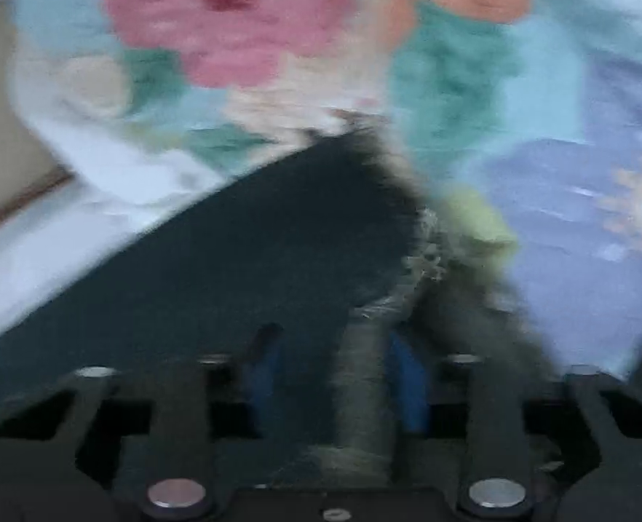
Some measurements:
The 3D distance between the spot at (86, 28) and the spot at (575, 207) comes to 27.3 cm.
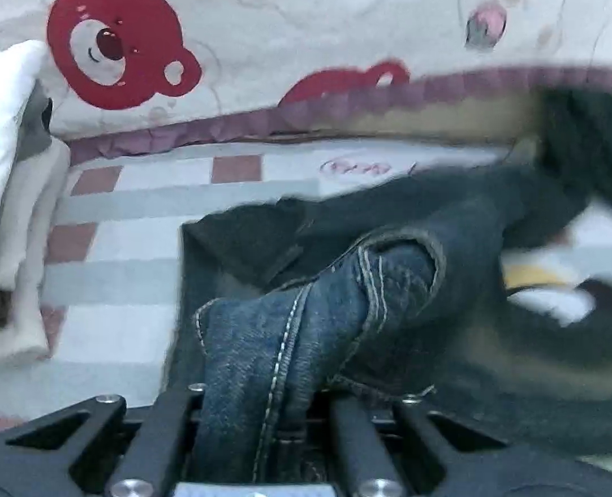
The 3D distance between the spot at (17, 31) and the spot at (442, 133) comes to 62.8 cm.
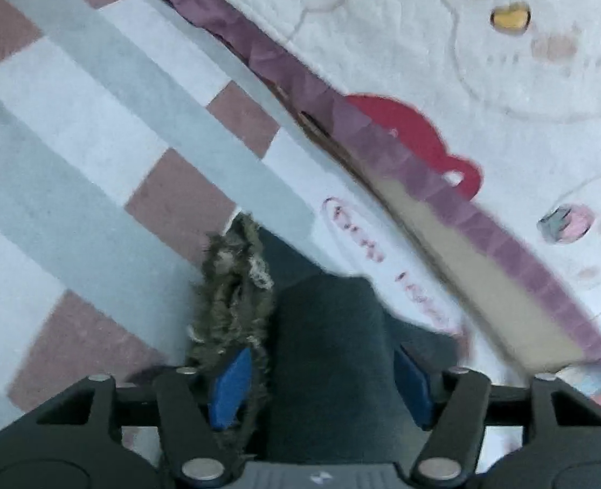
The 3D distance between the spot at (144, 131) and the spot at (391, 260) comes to 30.7 cm.
